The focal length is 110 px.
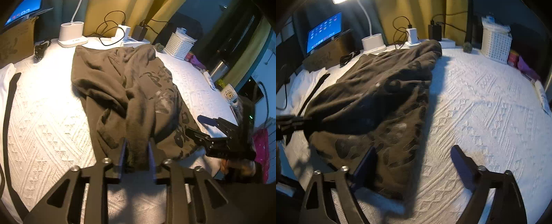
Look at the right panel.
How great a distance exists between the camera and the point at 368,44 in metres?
0.34

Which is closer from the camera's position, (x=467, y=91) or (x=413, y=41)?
(x=467, y=91)

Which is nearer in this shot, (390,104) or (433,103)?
(390,104)

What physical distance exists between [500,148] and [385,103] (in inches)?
6.59

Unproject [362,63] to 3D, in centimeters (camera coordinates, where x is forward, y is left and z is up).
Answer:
(24.3, 13.9, 15.1)

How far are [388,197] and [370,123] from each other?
0.301 ft

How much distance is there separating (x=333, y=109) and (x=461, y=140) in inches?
7.17

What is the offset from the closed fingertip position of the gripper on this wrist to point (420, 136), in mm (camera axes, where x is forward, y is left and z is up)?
(2, -8, 14)

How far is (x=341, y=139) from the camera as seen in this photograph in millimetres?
115

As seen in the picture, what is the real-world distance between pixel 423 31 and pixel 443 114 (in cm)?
38.6

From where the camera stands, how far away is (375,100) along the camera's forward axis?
0.13 m

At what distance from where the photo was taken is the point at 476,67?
0.720ft

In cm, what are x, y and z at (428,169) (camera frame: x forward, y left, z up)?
(10.6, -1.7, -5.6)

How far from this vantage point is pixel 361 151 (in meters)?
0.11

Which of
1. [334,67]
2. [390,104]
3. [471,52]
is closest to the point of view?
[390,104]

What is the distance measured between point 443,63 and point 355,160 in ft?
0.89

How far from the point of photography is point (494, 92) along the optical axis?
16.0cm

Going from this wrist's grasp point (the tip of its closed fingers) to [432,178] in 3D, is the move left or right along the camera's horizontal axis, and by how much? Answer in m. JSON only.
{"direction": "right", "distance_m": 0.020}

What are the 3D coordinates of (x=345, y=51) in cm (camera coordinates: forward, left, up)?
(35.4, 32.1, 31.7)

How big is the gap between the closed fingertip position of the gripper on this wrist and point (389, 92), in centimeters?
7.9

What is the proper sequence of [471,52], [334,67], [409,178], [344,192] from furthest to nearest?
[334,67] → [471,52] → [409,178] → [344,192]

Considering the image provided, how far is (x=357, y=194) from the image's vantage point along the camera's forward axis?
9.1 centimetres

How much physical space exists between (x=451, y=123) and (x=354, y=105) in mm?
131

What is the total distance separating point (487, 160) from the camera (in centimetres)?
9.9

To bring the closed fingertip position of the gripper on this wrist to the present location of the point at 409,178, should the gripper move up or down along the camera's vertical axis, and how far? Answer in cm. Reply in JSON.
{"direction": "down", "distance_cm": 2.9}

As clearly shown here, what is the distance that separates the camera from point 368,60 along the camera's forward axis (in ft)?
0.82
